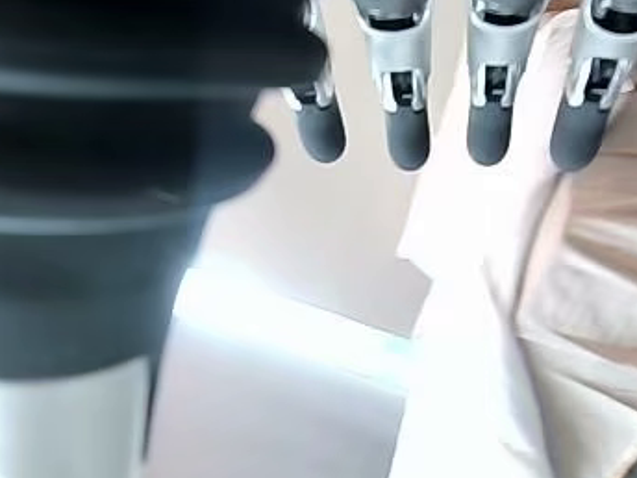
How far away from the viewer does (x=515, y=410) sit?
847 mm

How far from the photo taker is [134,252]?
72mm

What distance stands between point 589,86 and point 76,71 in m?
0.110

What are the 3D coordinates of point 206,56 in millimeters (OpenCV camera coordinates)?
(-11, -19, 64)

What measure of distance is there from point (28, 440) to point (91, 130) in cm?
4.1

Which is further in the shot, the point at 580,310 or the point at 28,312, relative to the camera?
the point at 580,310

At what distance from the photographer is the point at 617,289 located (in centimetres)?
73.9

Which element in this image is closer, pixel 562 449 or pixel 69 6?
pixel 69 6

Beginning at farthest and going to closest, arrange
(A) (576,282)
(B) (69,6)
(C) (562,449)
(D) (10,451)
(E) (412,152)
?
(C) (562,449) > (A) (576,282) > (E) (412,152) > (D) (10,451) > (B) (69,6)

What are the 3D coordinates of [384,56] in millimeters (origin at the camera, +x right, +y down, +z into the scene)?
(17, -46, 149)

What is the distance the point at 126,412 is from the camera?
8.5cm

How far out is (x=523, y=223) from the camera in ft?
2.744

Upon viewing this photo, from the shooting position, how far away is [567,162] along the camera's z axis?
0.153m

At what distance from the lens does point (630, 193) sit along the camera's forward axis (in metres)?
0.759

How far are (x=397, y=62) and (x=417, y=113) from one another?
0.068 ft

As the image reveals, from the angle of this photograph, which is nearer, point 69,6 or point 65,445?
point 69,6

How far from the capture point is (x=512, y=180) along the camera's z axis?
87.7 centimetres

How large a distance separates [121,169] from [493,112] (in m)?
0.116

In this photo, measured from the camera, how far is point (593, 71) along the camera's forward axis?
0.404 ft

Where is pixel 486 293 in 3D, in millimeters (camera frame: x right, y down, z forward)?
(250, 81, 849)

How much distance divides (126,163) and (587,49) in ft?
0.328

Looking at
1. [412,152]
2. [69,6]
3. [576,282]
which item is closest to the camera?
[69,6]
